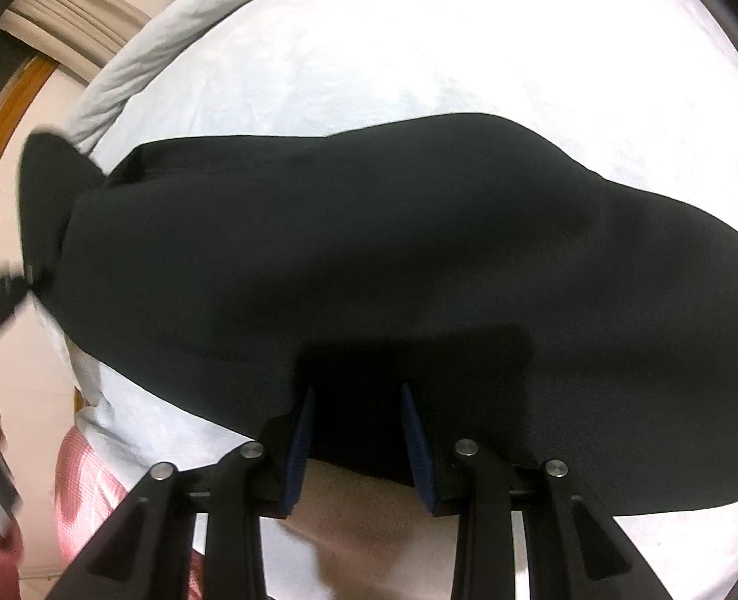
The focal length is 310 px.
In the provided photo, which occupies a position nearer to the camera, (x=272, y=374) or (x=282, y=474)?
(x=282, y=474)

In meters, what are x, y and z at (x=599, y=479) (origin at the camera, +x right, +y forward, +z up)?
(0.106, 0.093, -0.080)

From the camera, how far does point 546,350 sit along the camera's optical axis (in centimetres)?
11.3

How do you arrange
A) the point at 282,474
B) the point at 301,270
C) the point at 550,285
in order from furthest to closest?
the point at 301,270, the point at 550,285, the point at 282,474

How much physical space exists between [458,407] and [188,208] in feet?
0.591

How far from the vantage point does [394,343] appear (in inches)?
5.01

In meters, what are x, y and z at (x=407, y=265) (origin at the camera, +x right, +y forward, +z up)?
(0.016, 0.131, 0.015)

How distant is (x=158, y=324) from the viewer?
0.156 meters

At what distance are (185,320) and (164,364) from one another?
0.116 ft

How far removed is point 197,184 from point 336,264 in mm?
111

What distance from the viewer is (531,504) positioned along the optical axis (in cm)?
6.3

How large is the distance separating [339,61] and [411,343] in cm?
24.6

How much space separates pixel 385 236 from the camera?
0.436 feet

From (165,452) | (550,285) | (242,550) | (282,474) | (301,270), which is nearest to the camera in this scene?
(242,550)

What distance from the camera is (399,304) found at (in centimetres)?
13.0

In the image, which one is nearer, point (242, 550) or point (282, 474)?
point (242, 550)

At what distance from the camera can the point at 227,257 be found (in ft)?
0.484

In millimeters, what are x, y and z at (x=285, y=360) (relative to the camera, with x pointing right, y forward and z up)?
(-38, 136, -28)

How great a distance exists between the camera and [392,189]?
0.136m

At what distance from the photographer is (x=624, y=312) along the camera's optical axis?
0.350ft

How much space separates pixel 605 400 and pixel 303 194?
17.4 centimetres

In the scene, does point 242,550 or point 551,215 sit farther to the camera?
point 551,215

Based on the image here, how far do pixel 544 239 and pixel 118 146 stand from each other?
1.950ft
